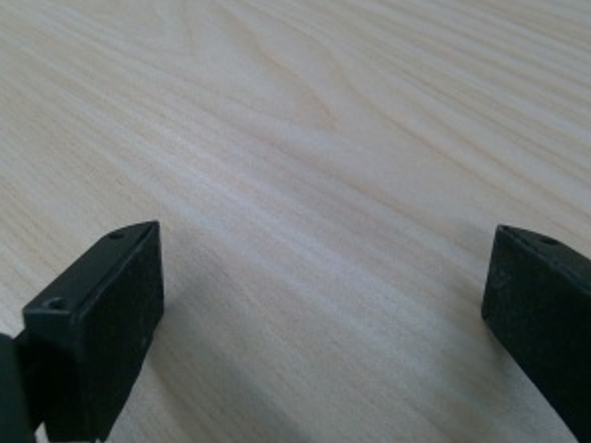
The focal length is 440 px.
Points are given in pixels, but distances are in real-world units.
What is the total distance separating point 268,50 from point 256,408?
0.367ft

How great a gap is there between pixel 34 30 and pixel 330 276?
138 mm

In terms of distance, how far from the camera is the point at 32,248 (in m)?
0.111

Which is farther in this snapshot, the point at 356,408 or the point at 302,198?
the point at 302,198

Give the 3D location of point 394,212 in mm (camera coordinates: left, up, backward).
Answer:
(-27, 2, -119)

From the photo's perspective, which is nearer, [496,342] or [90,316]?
[90,316]

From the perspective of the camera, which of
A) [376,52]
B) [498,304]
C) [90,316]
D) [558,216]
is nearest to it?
[90,316]

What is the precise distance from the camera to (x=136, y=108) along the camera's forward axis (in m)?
0.134

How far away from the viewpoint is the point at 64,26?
15.2cm

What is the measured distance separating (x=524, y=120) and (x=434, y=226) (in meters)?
0.050

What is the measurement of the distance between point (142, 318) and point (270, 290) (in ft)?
0.118

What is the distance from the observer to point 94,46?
147mm

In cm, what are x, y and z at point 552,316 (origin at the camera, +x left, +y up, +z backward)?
(-4.1, -1.5, -7.1)

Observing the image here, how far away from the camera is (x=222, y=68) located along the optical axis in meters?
0.143

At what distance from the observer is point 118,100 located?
5.34 inches

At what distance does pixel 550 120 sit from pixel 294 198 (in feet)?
0.277

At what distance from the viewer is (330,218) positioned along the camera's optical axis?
4.63 inches

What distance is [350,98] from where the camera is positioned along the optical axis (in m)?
0.138

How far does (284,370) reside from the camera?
0.325 feet

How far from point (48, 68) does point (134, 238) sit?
0.099 metres

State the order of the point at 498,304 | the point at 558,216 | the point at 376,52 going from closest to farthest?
the point at 498,304 → the point at 558,216 → the point at 376,52

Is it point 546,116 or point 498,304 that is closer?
point 498,304

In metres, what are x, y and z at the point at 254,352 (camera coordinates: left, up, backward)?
(0.010, -0.030, -0.101)
